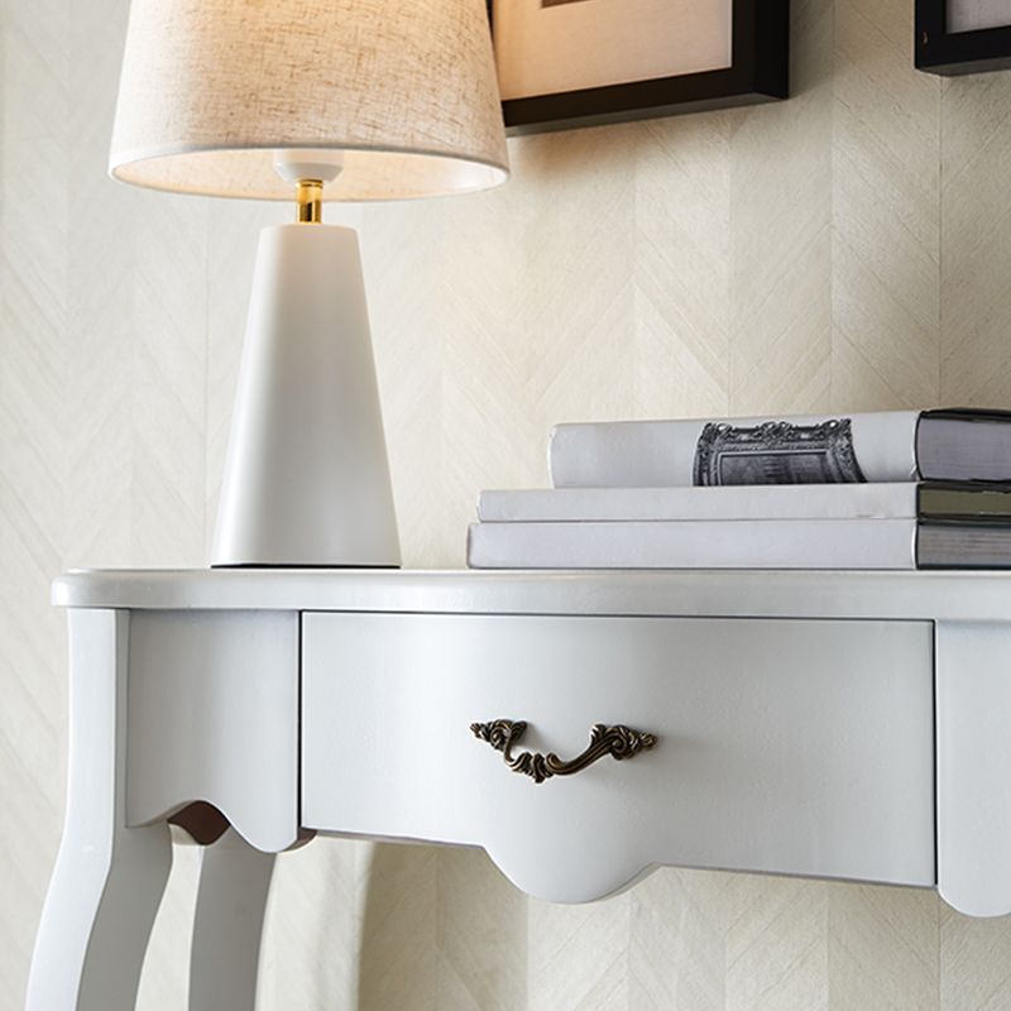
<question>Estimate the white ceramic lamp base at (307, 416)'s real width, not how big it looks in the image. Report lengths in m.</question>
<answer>0.10 metres</answer>
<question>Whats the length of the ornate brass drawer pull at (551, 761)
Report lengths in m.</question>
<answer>0.10 metres</answer>
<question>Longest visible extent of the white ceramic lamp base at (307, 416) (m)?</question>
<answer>0.24 metres</answer>
